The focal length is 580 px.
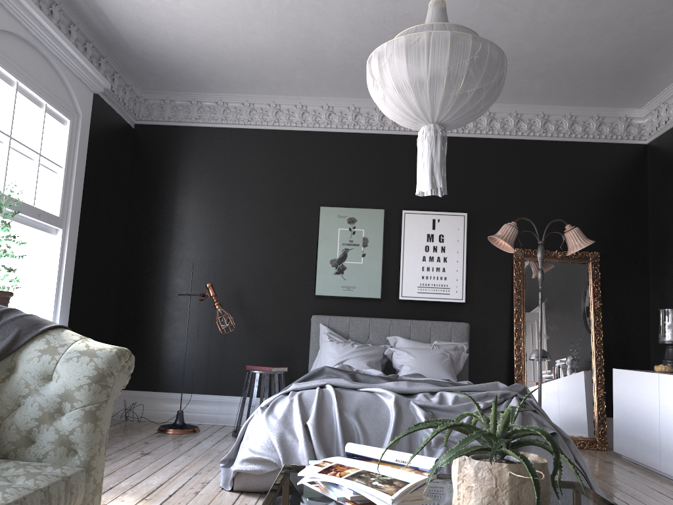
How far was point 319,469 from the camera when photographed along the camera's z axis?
5.58 feet

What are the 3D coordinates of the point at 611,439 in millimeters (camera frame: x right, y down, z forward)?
(3054, 1947, 6469)

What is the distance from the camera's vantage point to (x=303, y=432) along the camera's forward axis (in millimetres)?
3780

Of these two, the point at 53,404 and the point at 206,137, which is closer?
the point at 53,404

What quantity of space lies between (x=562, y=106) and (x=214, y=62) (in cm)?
404

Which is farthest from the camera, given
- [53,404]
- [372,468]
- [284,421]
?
[284,421]

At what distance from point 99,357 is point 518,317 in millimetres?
4999

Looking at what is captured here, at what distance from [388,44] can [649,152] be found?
5135 millimetres

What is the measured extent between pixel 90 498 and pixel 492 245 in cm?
529

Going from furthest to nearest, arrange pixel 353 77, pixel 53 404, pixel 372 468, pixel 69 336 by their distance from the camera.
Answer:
1. pixel 353 77
2. pixel 69 336
3. pixel 53 404
4. pixel 372 468

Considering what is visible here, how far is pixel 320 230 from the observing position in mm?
6857

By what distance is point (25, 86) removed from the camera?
4647 millimetres

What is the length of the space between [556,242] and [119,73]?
531 centimetres

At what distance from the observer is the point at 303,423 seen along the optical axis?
3.90 m

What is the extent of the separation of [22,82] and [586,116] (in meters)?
5.94

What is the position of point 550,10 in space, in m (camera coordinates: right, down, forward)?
(1.82, -2.16, 4.97)

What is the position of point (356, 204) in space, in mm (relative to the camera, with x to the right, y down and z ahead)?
(239, -714, 6936)

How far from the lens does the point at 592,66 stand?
19.4 feet

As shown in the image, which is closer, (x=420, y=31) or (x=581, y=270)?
(x=420, y=31)

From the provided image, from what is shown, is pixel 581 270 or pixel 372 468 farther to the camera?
pixel 581 270

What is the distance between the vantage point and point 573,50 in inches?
221

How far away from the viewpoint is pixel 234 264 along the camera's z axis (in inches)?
271

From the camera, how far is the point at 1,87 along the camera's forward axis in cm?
437
